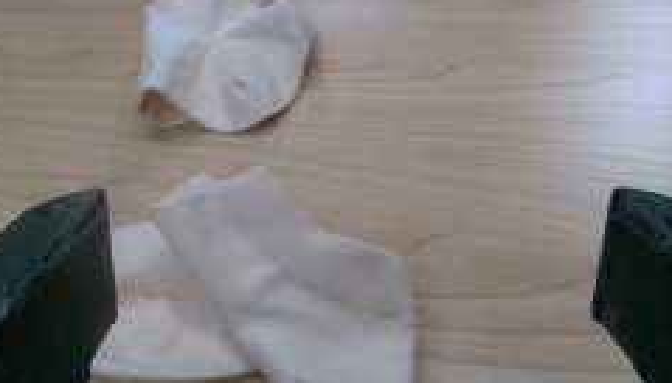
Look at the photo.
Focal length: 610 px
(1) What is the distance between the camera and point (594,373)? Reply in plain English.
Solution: The depth is 16.6 cm.
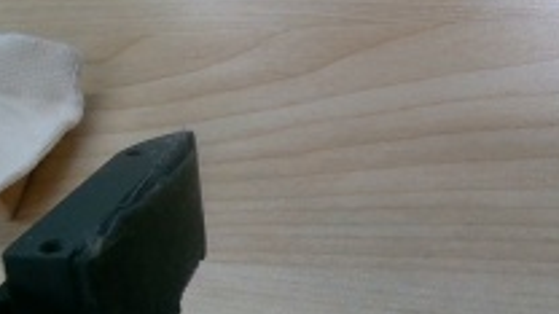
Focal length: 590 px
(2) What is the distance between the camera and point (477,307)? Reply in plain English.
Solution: The depth is 11.6 cm.
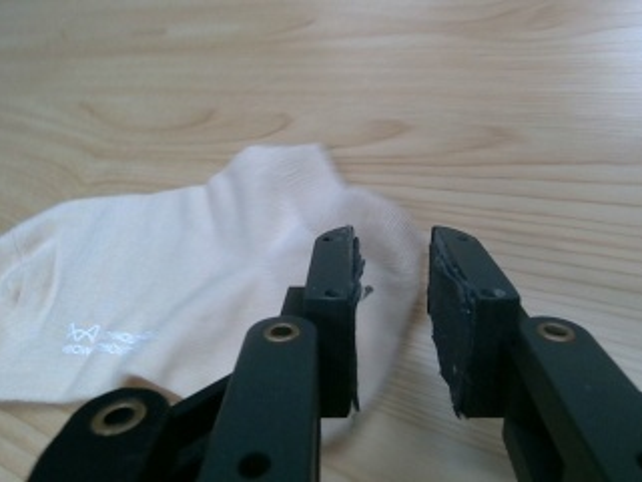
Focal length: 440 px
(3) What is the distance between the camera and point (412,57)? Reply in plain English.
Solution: The depth is 17.2 cm.
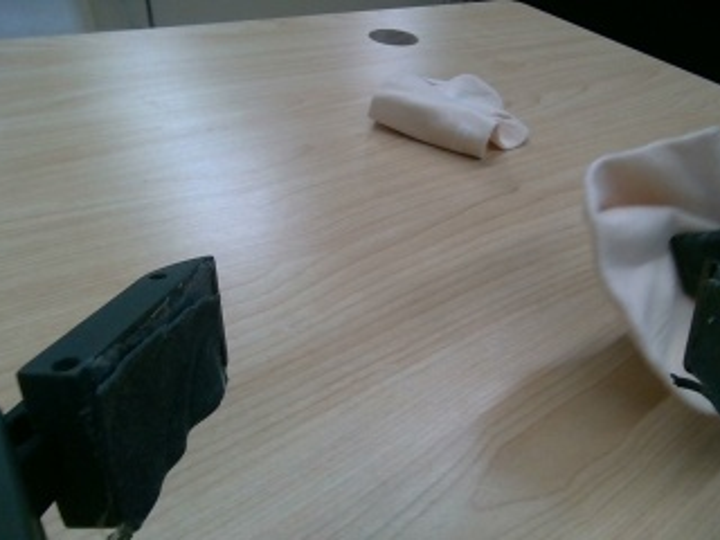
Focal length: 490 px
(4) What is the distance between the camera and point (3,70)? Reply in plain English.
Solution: The depth is 36.1 cm.
